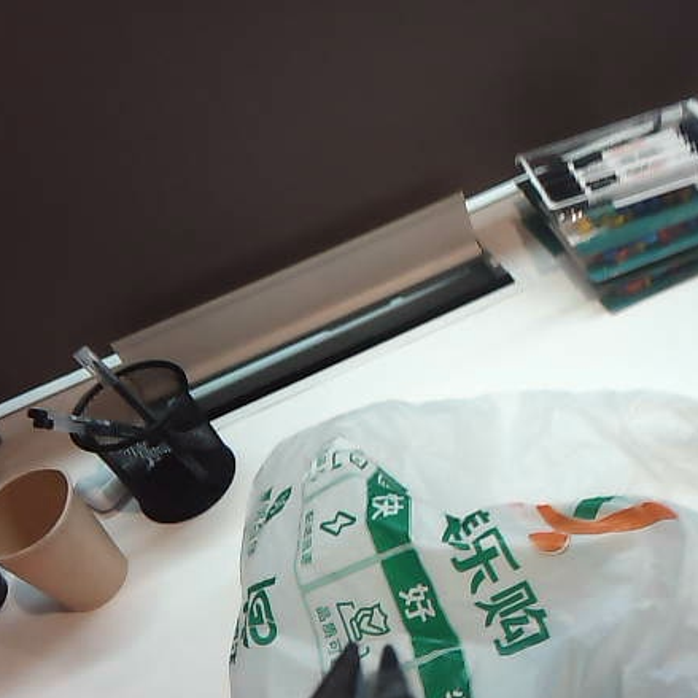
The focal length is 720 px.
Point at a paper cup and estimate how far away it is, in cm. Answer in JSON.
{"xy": [53, 542], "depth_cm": 47.8}
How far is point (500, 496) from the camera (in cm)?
45.7
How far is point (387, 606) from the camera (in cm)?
33.2
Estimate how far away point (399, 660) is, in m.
0.323
